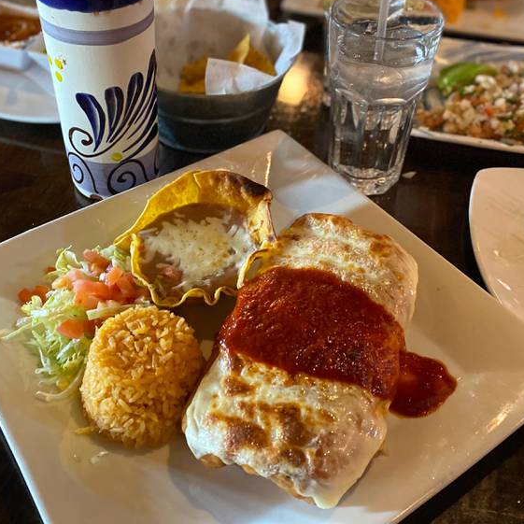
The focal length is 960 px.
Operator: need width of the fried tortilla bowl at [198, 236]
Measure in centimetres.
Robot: 9.2
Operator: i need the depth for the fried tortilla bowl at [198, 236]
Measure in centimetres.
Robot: 56.8
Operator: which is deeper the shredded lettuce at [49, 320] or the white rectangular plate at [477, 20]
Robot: white rectangular plate
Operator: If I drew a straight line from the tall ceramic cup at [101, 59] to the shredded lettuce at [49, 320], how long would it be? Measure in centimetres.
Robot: 15.5
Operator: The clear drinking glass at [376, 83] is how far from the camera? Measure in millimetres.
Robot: 619
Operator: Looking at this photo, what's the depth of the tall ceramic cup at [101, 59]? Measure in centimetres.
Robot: 56.3
